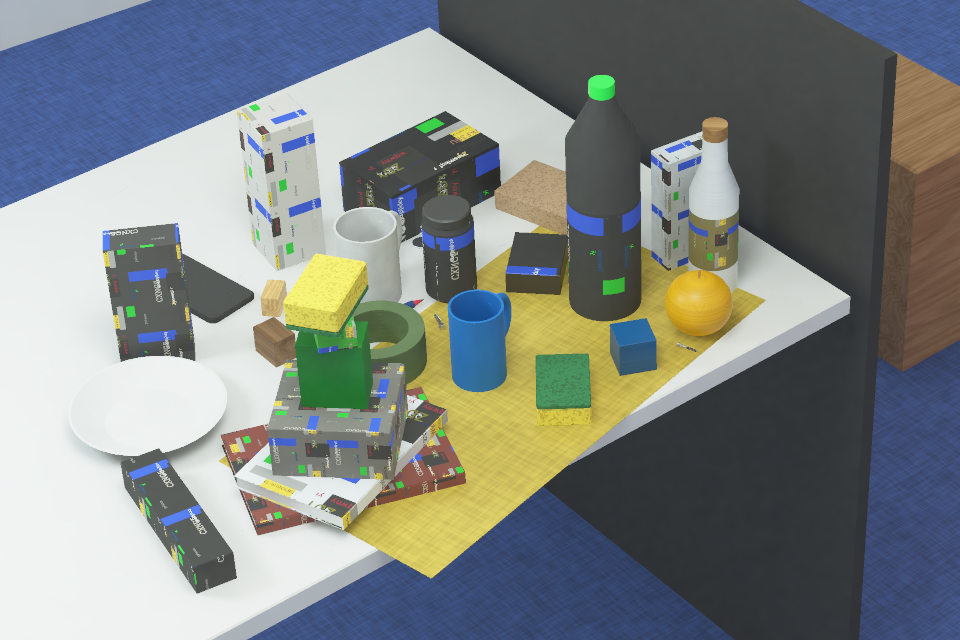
The estimated distance from the box at column 339, row 430 to point column 399, row 310 is 0.30 metres.
In camera coordinates, the box at column 339, row 430 has a depth of 2.72 metres.
The distance from the camera to the bottle at column 603, row 207 comes out to 2.92 metres.
